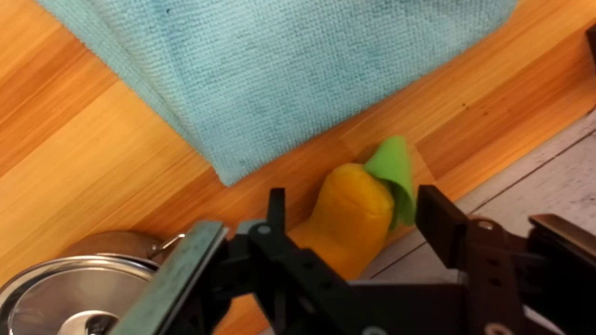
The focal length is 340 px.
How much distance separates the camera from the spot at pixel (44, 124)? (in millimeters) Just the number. 160
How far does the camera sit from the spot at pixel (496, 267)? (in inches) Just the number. 3.7
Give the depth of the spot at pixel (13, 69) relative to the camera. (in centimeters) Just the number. 15.0
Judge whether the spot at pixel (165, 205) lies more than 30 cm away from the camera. no
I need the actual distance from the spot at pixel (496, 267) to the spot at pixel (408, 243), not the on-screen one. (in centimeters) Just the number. 12.0
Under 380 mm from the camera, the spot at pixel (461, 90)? yes
